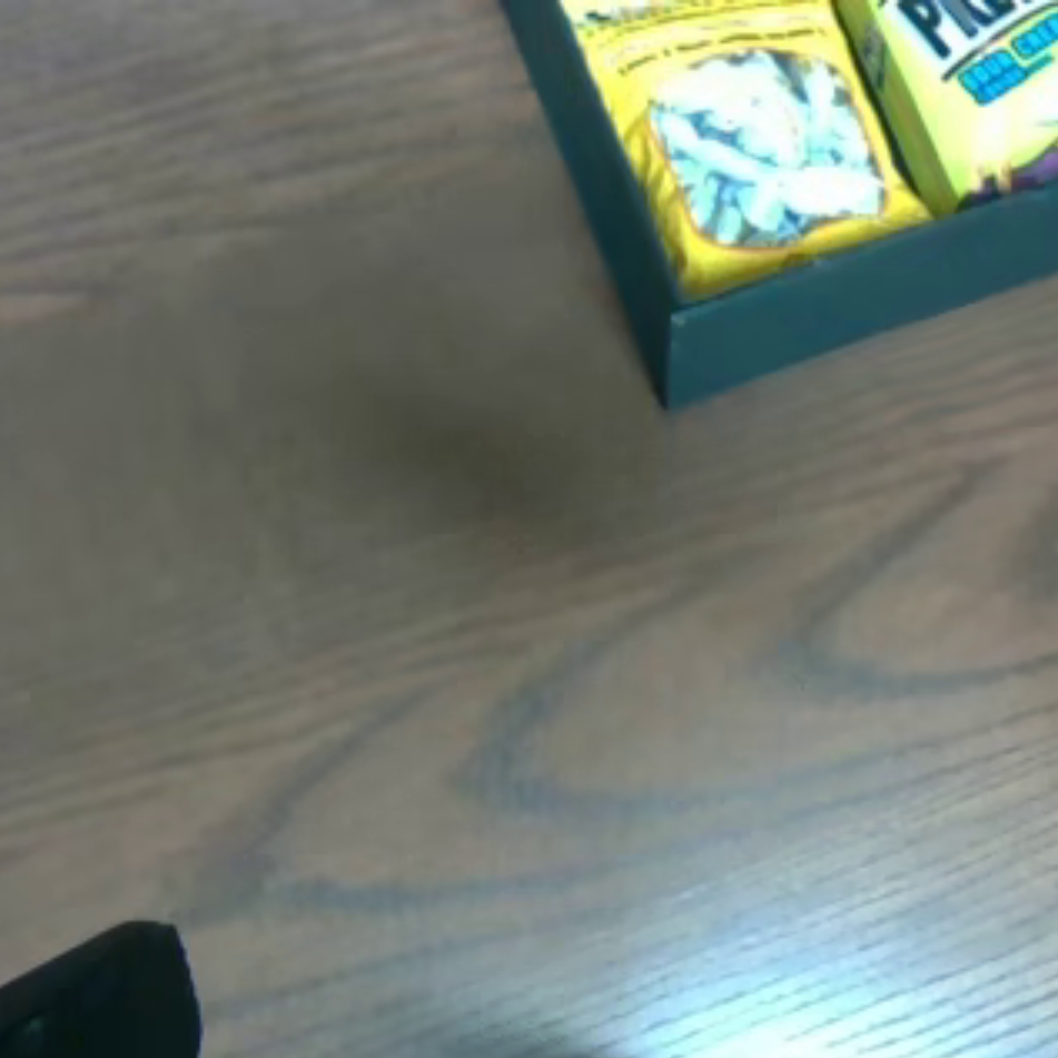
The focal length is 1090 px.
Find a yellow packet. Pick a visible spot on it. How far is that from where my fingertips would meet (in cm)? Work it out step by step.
Where the fingertips would meet: pixel (669, 988), depth ≈ 9.5 cm
Yellow packet: pixel (725, 71), depth ≈ 37.4 cm
Ahead = object depth − fingertip depth = 37.4 − 9.5 = 27.9 cm
Right of the fingertips ≈ 1.7 cm
Down from the fingertips ≈ -21.8 cm
Total distance = √(ahead² + right² + down²) = √(27.9² + 1.7² + (-21.8)²) = 35.4 cm
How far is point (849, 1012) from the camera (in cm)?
35.2
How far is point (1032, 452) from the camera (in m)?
0.390
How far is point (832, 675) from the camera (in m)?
0.373
